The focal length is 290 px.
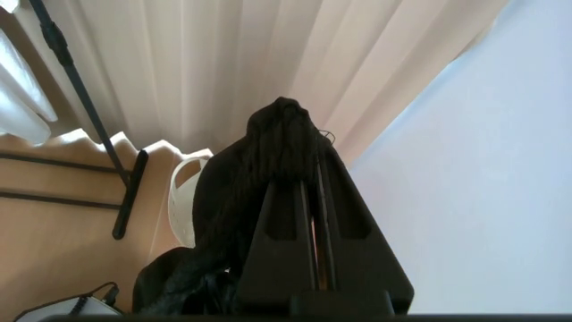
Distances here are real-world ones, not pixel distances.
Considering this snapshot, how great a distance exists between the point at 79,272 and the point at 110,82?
716 millimetres

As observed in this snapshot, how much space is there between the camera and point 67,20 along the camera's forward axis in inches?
33.04

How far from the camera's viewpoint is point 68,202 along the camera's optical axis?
118.6 centimetres

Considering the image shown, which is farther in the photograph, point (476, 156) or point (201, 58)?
point (201, 58)

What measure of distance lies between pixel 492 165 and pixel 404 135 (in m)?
0.375

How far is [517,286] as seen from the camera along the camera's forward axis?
586mm

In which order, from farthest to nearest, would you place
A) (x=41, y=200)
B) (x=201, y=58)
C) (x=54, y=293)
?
1. (x=41, y=200)
2. (x=54, y=293)
3. (x=201, y=58)

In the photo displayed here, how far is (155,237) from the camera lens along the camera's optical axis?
3.967 feet

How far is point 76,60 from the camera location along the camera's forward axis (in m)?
0.954

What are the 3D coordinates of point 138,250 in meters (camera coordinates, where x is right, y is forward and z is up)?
(-0.593, 1.169, -0.365)

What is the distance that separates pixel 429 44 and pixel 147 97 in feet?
3.207

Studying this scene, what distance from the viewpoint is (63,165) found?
49.19 inches

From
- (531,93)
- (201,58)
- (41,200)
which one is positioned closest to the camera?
(531,93)

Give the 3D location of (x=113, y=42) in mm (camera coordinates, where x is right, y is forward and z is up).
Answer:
(-504, 853, 346)

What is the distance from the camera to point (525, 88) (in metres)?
0.641

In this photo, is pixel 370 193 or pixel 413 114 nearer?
pixel 413 114

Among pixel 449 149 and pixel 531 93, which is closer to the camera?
pixel 531 93

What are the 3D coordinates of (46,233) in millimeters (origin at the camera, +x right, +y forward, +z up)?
(-926, 1116, -282)

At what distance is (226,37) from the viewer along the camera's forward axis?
823 mm

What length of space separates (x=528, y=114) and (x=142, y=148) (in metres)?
1.396

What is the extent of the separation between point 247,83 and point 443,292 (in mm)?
833

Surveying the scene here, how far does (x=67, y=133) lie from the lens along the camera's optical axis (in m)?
1.316

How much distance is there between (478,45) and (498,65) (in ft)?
0.341
